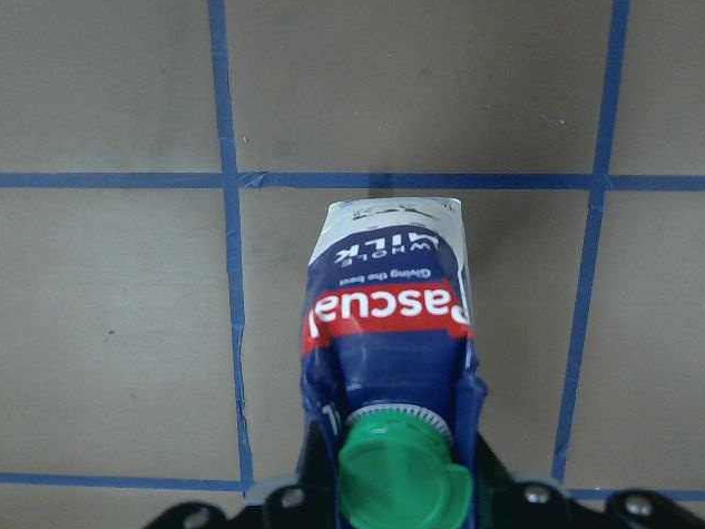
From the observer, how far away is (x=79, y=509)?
421 millimetres

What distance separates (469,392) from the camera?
141 mm

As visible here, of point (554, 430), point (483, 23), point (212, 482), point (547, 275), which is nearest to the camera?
point (483, 23)

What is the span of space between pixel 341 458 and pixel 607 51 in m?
0.292

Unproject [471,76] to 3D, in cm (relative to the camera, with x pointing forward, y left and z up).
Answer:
(31.4, -7.2, 11.4)

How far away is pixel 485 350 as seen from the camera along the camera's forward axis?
365mm

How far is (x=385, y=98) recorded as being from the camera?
1.051 feet

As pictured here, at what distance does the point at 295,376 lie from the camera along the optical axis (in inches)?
14.86

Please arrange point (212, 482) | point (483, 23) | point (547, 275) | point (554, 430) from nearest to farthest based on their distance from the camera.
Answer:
1. point (483, 23)
2. point (547, 275)
3. point (554, 430)
4. point (212, 482)

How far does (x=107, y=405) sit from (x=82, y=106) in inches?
8.55

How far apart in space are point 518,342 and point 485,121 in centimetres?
15.3

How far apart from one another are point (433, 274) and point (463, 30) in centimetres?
21.2

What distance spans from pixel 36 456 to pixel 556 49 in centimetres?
47.5

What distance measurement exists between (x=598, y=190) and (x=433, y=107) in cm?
11.9

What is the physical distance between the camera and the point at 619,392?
0.370 m

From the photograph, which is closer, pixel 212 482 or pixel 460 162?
pixel 460 162

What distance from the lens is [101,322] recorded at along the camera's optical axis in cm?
37.2

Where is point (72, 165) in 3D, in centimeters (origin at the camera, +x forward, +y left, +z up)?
(34.1, 18.4, 6.5)

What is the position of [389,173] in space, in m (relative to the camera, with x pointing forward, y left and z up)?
(0.333, -0.024, 0.059)

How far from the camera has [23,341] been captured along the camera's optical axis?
379 millimetres

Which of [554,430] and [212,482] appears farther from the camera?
[212,482]

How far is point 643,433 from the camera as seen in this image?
37.9cm
